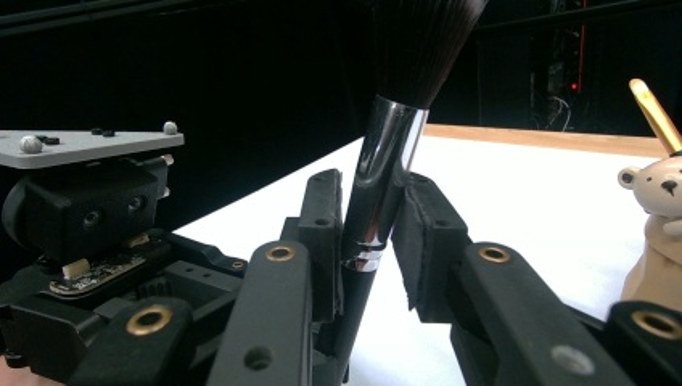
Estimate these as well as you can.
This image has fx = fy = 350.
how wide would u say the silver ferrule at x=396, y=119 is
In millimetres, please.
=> 13
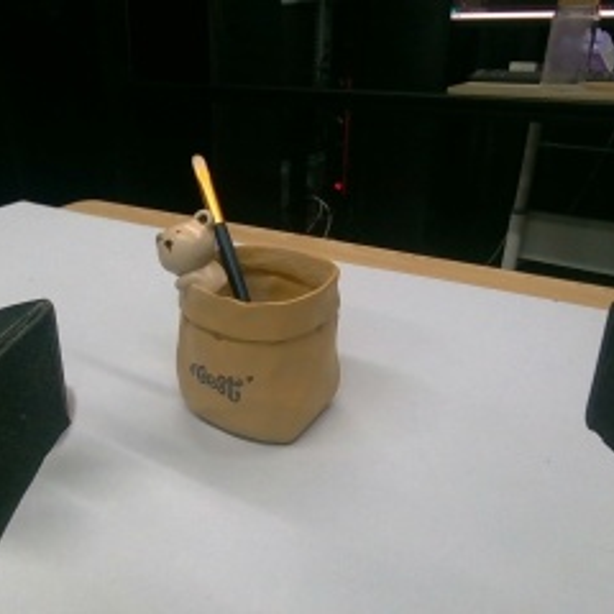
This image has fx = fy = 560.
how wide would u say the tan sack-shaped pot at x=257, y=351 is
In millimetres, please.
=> 74
